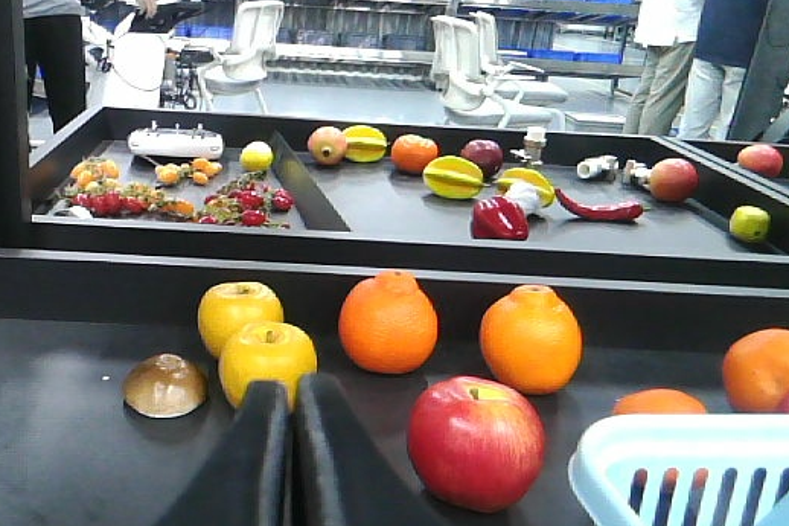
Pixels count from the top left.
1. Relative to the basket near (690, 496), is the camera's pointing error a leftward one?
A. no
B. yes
B
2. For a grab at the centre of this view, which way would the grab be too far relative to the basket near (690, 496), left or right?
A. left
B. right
A
